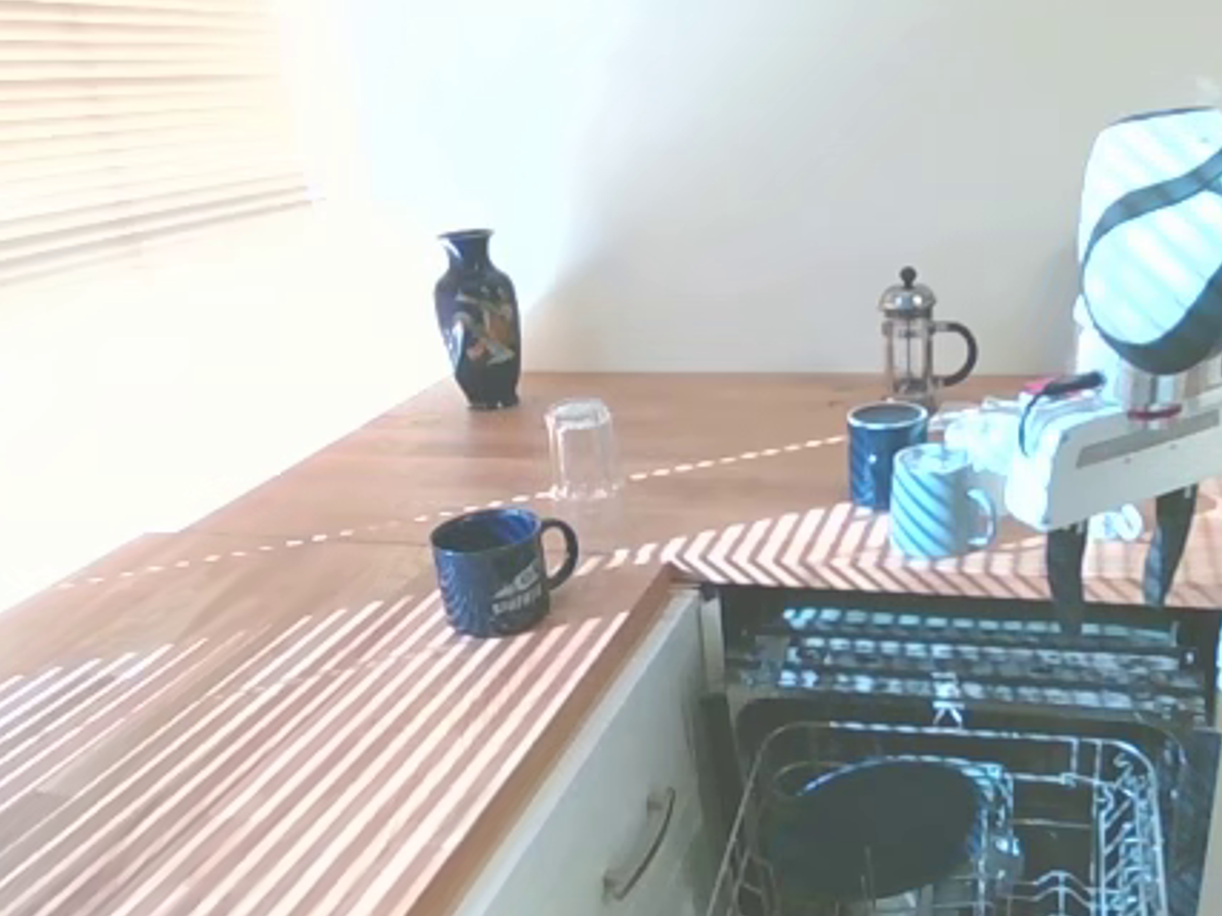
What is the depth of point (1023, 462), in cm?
73.7
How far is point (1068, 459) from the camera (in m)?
0.73
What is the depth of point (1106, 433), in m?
0.74
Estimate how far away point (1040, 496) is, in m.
0.73
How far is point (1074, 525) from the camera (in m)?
0.77
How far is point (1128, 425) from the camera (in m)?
0.75
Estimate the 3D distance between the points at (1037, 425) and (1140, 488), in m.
0.10
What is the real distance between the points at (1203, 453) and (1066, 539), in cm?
12.5
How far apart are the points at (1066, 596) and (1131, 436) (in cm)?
12.0
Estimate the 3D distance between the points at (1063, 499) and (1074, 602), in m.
0.09
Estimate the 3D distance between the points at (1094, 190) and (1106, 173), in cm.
1.3
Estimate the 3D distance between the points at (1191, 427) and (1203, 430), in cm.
1.0
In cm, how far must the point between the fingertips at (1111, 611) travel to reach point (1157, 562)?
5.0
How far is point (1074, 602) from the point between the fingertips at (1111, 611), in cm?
5.9
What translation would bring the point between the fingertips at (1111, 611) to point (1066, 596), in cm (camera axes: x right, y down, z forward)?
-4.5, -1.3, -3.8
